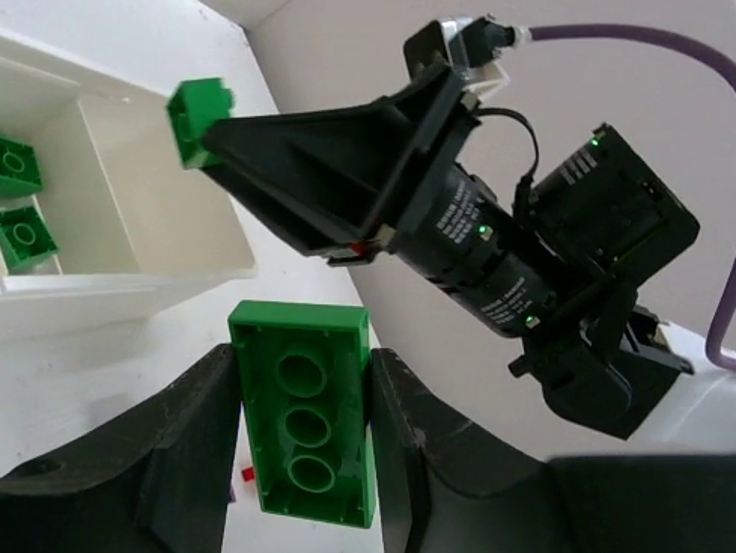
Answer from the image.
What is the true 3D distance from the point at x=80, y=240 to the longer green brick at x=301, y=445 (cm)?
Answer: 27.0 cm
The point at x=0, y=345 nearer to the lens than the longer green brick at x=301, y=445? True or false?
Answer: false
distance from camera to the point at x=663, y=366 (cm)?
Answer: 32.6 cm
